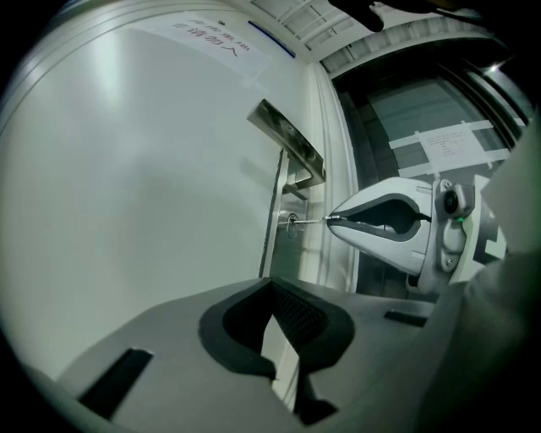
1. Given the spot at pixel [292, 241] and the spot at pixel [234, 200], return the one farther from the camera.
spot at pixel [292, 241]
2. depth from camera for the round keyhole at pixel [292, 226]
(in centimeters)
18.9
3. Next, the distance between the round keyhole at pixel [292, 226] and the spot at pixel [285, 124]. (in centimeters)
13.3
